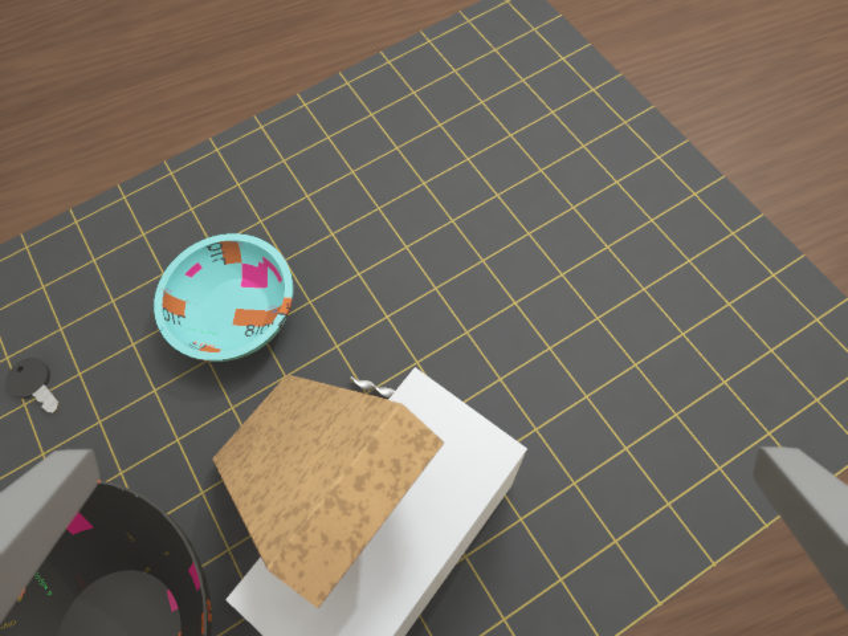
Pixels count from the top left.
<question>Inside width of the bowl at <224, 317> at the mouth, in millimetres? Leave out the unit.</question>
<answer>71</answer>
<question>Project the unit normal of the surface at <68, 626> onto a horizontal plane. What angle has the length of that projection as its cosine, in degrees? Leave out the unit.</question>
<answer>88</answer>
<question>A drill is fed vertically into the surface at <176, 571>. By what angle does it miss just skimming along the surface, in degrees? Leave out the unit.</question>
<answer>38</answer>
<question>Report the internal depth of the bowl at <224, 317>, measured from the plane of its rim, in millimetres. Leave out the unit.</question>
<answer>21</answer>
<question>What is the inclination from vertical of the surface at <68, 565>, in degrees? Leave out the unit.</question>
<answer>38</answer>
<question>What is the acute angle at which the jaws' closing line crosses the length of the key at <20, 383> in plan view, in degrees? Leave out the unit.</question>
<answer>44</answer>
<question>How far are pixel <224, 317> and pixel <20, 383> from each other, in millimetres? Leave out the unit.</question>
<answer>124</answer>
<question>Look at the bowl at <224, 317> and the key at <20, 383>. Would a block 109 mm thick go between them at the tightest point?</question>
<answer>no</answer>
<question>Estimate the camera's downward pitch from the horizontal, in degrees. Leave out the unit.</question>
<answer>66</answer>
